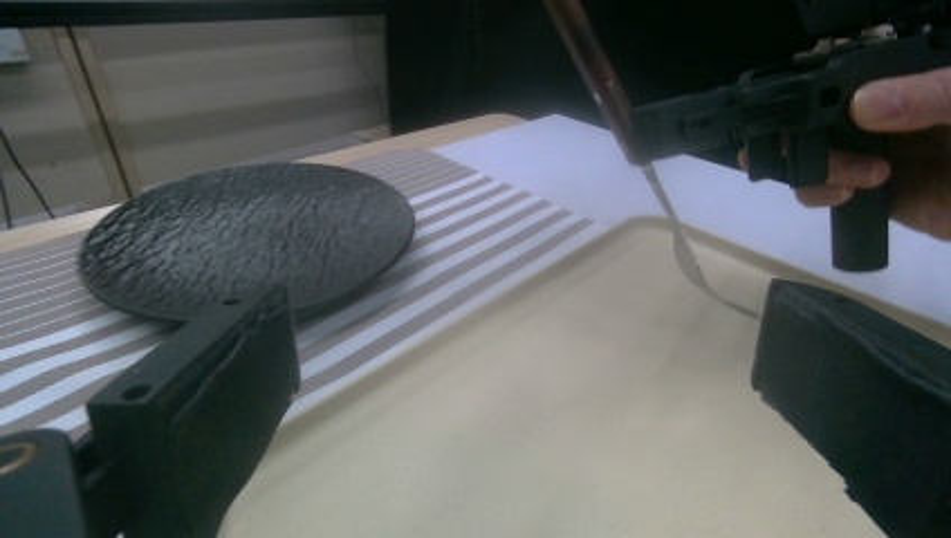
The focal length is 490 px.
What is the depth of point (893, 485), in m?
0.065
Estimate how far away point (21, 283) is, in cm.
30.0
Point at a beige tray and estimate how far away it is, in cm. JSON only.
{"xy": [573, 420], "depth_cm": 23.9}
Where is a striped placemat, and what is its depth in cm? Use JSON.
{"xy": [494, 234], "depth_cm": 38.9}
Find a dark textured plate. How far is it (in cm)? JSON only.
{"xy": [306, 227], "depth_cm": 36.3}
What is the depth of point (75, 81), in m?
1.149
